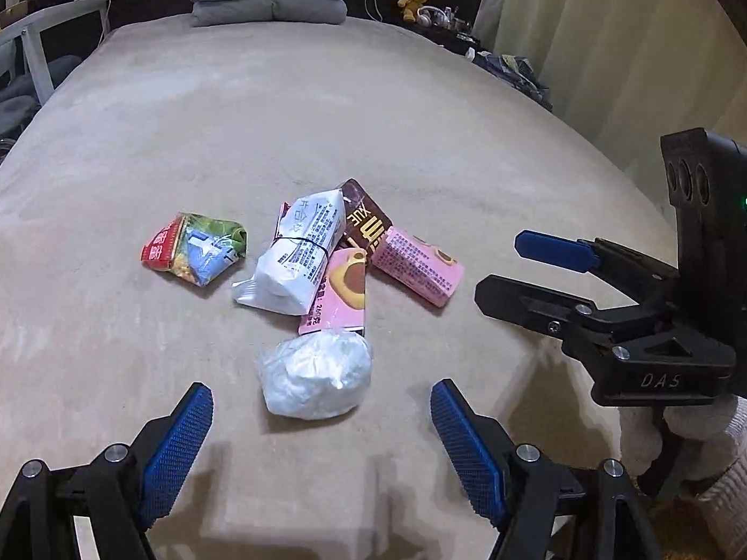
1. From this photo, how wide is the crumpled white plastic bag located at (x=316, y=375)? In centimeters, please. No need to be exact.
5 centimeters.
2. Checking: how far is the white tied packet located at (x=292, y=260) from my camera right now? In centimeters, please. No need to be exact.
18 centimeters.
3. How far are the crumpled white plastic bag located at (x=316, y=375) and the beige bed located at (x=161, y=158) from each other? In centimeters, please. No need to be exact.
27 centimeters.
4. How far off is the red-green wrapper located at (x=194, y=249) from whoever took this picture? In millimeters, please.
198 millimeters.
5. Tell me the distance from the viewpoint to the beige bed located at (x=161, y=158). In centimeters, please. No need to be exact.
28 centimeters.
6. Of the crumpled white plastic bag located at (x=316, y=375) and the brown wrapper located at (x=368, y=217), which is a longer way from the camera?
The brown wrapper.
